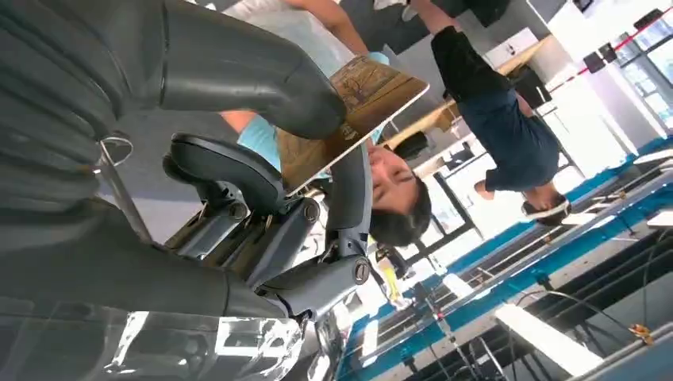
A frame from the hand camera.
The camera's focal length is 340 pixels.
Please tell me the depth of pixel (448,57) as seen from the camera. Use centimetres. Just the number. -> 217
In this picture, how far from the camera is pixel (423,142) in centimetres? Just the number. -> 302
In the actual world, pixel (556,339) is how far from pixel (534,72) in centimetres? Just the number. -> 216
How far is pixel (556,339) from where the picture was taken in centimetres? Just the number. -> 258
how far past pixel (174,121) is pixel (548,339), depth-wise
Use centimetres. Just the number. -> 46
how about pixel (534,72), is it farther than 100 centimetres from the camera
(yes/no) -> yes
